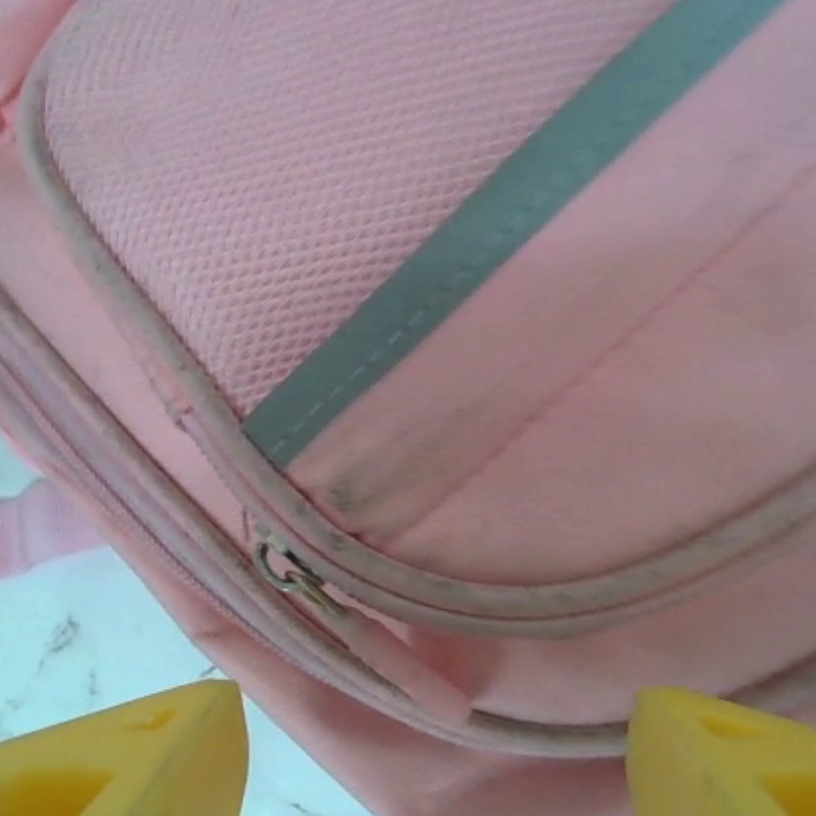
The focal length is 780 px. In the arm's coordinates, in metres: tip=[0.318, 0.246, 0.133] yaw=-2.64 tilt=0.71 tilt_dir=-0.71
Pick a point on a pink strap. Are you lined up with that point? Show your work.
Pink strap: pixel (34, 526)
Spot straight below the gripper: (498, 685)
Offset right in the image ~ -0.176 m
Offset up in the image ~ 0.034 m
Image right, in the arm's axes = (cos(yaw), sin(yaw)) = (cos(-2.64), sin(-2.64)) = (-0.877, -0.481)
Image up, in the arm's axes = (-sin(yaw), cos(yaw)) = (0.481, -0.877)
Move = offset right * image right + offset up * image up = -0.176 * (-0.877, -0.481) + 0.034 * (0.481, -0.877) = (0.171, 0.055) m
Goal = tip + move = (0.318, 0.246) + (0.171, 0.055) = (0.489, 0.301) m
Length of the move = sqrt(0.171**2 + 0.055**2) = 0.180 m
Lined up (within 0.02 m)? 0.180 >= 0.02, so no
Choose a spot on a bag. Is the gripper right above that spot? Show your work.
Bag: pixel (526, 332)
Spot straight below the gripper: (498, 685)
Offset right in the image ~ 0.010 m
Offset up in the image ~ 0.052 m
Image right, in the arm's axes = (cos(yaw), sin(yaw)) = (cos(-2.64), sin(-2.64)) = (-0.877, -0.481)
Image up, in the arm's axes = (-sin(yaw), cos(yaw)) = (0.481, -0.877)
Move = offset right * image right + offset up * image up = 0.010 * (-0.877, -0.481) + 0.052 * (0.481, -0.877) = (0.016, -0.050) m
Goal = tip + move = (0.318, 0.246) + (0.016, -0.050) = (0.334, 0.196) m
Length of the move = sqrt(0.016**2 + (-0.050)**2) = 0.052 m
Lined up (within 0.02 m)? 0.052 >= 0.02, so no
